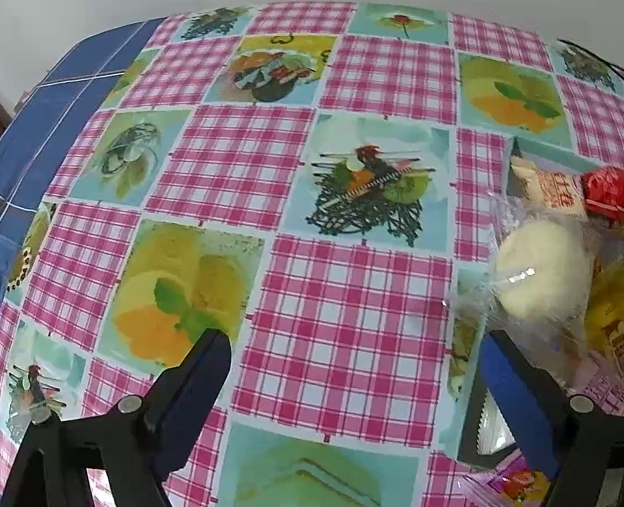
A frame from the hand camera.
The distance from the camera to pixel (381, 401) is 18.7 cm.
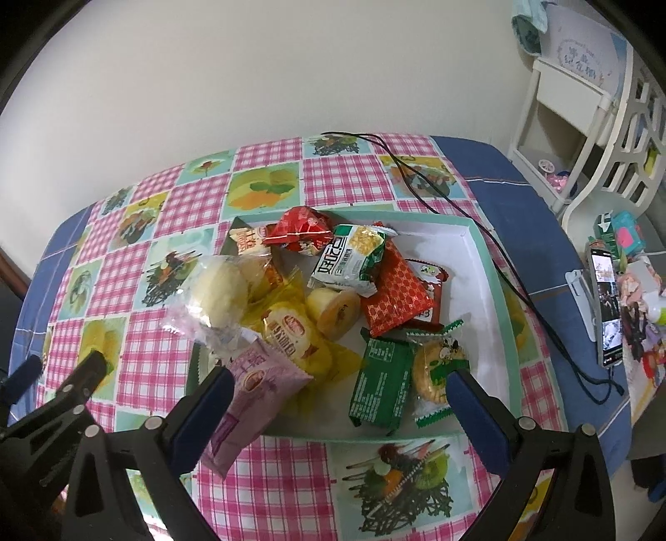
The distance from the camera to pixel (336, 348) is 18.7 cm.
